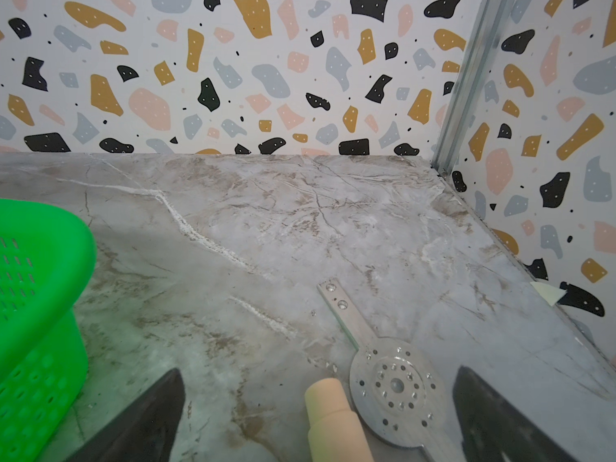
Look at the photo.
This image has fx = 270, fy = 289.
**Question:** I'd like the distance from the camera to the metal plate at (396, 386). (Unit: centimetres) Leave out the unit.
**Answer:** 19.3

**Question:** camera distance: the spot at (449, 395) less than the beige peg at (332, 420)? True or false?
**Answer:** false

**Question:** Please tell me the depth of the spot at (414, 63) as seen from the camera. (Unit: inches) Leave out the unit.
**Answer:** 16.5

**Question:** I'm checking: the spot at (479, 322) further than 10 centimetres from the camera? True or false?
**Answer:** true

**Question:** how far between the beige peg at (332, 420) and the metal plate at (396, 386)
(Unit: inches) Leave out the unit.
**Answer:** 2.5

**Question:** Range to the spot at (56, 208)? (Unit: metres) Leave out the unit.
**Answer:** 0.172

